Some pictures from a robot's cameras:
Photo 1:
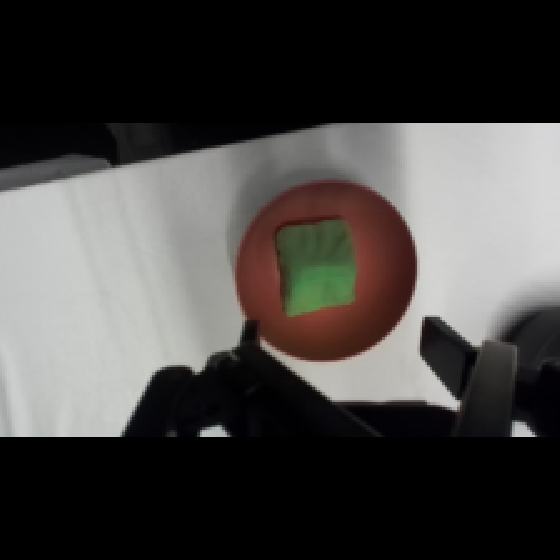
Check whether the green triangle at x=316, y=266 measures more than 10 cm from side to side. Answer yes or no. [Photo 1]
no
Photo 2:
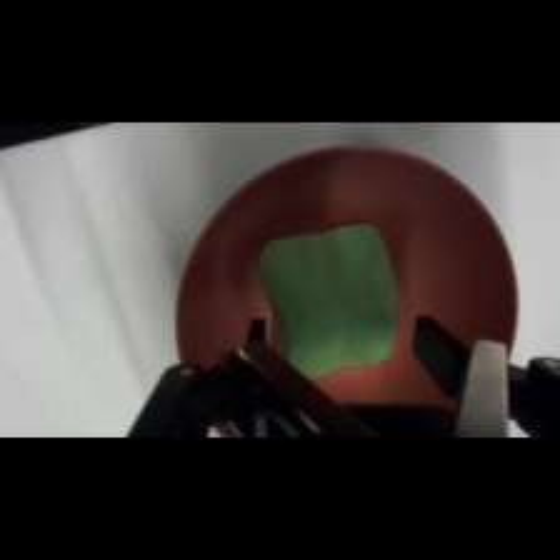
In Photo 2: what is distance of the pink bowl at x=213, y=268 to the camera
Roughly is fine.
about 16 cm
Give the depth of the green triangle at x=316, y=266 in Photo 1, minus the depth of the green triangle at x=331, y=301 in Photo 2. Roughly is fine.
12 cm
